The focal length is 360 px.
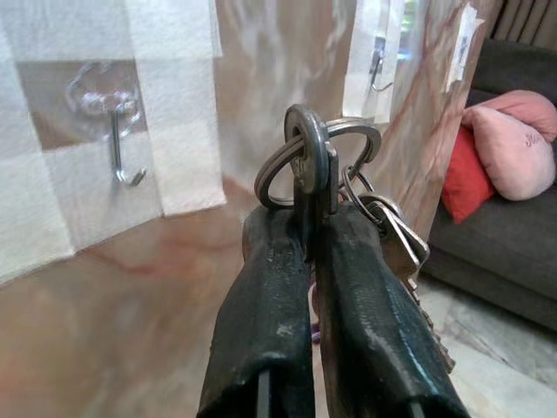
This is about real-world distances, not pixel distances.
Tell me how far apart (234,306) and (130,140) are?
0.085m

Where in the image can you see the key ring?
(313, 161)

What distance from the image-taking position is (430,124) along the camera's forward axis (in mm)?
439

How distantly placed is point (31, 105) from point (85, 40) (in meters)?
0.025

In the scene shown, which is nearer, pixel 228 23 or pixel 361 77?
pixel 228 23

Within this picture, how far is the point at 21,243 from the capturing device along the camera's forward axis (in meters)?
0.106

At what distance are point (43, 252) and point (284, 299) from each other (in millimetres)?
91

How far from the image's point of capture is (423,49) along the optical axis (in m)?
0.331

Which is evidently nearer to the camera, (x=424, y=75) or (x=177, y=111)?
(x=177, y=111)

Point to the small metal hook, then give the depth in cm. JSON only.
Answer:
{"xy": [117, 144], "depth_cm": 12.0}

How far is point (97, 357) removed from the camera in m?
0.142

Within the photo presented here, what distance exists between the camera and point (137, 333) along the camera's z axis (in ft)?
0.510

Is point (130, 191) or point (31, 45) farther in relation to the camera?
point (130, 191)

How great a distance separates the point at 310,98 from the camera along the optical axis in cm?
20.5

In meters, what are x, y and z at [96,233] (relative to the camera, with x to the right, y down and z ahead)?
(-0.065, 0.009, 0.124)

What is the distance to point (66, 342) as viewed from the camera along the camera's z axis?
12.9cm

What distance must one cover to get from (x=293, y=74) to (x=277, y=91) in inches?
0.60

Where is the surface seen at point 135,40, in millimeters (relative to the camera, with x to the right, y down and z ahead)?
(-47, -55, 114)

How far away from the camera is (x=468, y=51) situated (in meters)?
0.490
